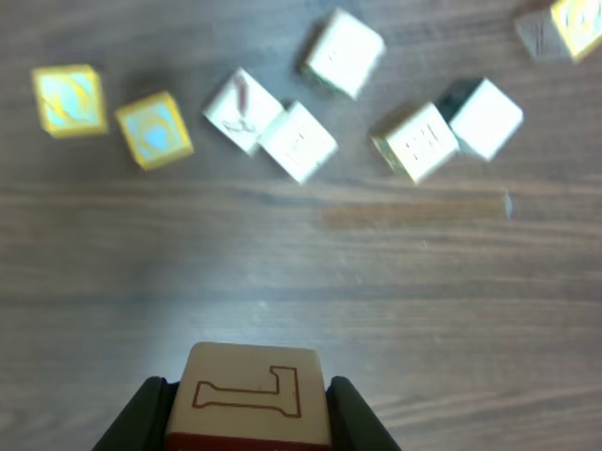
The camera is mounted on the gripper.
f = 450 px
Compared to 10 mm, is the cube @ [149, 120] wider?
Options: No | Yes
Yes
